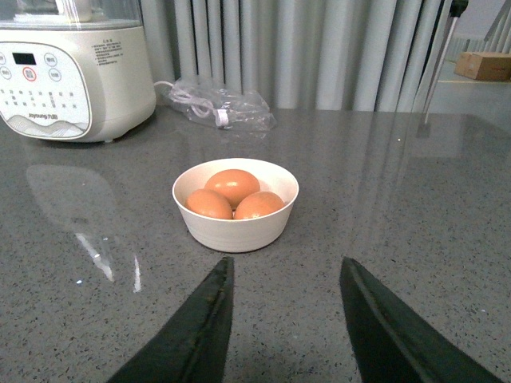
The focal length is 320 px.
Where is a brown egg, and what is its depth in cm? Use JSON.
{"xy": [206, 203], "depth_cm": 28.5}
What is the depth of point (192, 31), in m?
0.653
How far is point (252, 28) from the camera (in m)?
0.636
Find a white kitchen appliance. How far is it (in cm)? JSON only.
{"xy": [77, 80], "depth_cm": 43.2}
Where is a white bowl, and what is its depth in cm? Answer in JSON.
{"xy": [236, 235], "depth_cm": 27.0}
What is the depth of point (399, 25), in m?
0.619
